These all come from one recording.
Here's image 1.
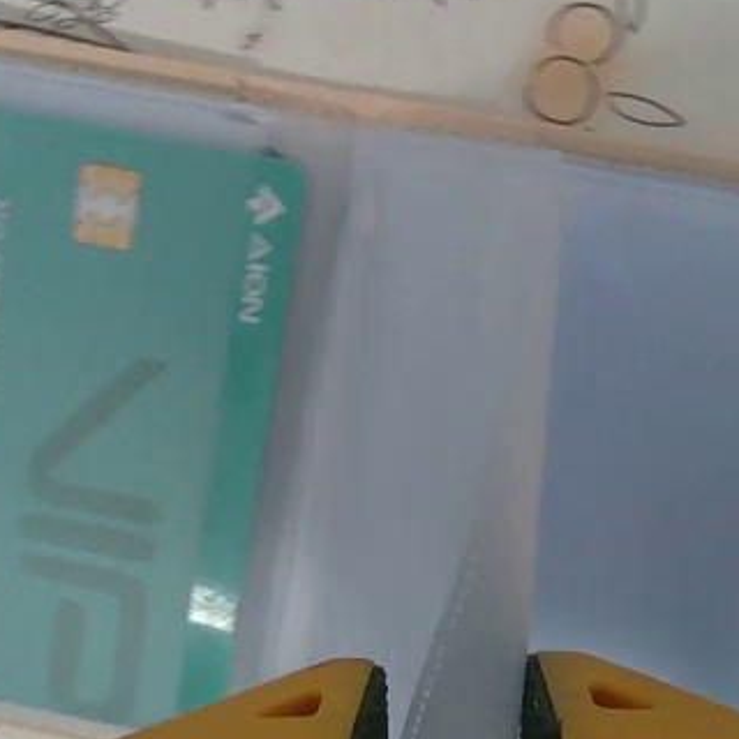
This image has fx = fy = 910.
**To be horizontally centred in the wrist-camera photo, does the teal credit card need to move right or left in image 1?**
right

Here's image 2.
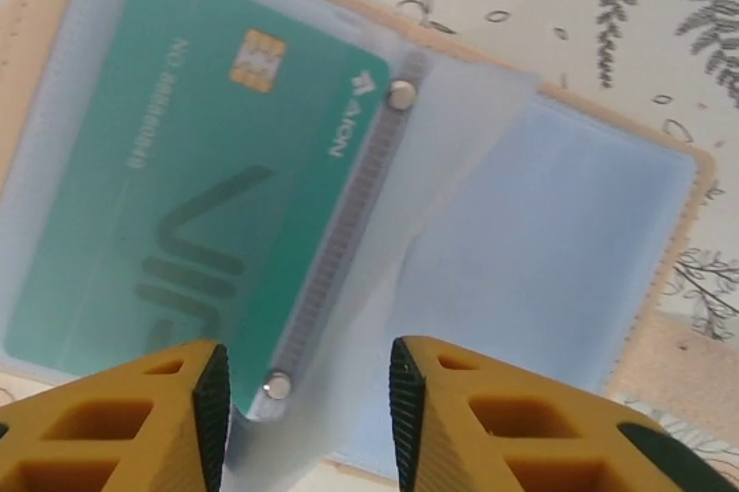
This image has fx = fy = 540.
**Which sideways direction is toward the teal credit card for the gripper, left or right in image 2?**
left

